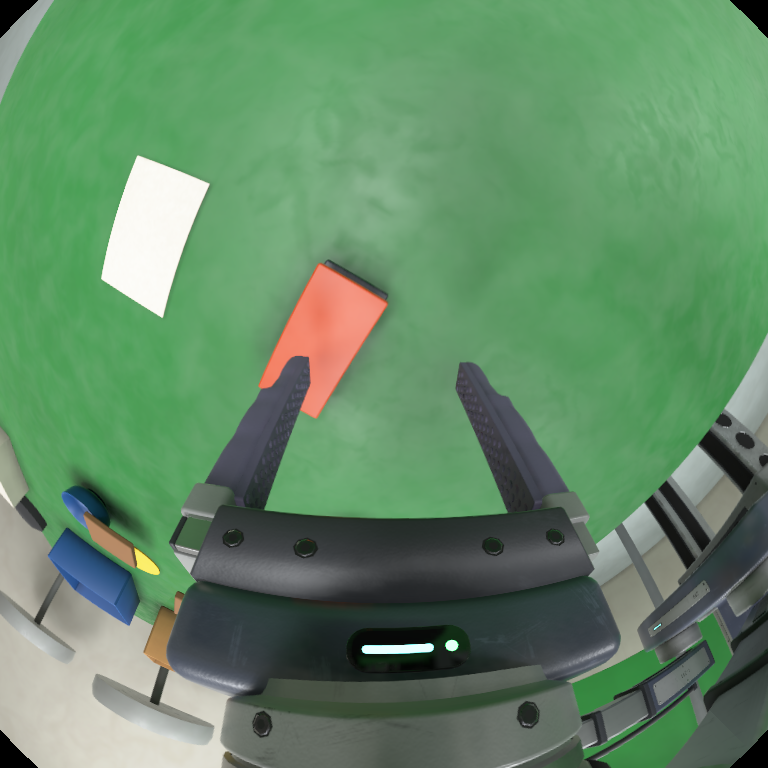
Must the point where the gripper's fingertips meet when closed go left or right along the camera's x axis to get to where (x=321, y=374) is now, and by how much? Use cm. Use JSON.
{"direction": "left", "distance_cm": 4.2}

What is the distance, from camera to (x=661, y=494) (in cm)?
68.9

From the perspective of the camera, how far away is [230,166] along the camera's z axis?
16.7 cm

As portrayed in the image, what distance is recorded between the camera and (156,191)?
16.7 centimetres

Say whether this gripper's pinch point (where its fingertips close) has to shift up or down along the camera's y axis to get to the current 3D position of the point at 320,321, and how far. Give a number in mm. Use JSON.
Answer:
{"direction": "up", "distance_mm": 33}

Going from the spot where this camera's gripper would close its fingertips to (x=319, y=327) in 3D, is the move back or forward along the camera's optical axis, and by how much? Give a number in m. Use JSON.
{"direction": "forward", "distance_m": 0.025}

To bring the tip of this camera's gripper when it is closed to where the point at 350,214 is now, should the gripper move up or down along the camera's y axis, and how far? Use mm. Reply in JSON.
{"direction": "up", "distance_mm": 109}

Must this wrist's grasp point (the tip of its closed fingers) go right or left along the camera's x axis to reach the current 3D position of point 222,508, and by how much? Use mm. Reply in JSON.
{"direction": "left", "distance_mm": 36}

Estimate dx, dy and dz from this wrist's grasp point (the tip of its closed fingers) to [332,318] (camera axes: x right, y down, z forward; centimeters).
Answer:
(-3.2, -3.5, 2.2)

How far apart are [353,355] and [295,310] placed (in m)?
0.048

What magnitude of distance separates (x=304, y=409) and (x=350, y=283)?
97 millimetres

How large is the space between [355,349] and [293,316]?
4.6 cm

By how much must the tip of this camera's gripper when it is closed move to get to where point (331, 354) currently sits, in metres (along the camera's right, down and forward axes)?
(-0.034, -0.013, 0.033)

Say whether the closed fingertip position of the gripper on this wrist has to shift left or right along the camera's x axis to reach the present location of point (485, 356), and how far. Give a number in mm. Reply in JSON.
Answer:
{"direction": "right", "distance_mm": 80}

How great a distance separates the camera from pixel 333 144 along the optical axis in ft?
0.540

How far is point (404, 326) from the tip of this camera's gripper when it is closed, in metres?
0.070

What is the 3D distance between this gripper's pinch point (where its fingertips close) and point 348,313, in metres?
0.048

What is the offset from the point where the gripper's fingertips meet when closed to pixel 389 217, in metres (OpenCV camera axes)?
(0.004, -0.106, 0.022)

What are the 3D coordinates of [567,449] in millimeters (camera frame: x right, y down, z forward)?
(193, 69, 283)

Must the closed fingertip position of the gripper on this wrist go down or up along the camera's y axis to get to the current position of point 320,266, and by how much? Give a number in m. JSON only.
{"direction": "up", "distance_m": 0.065}
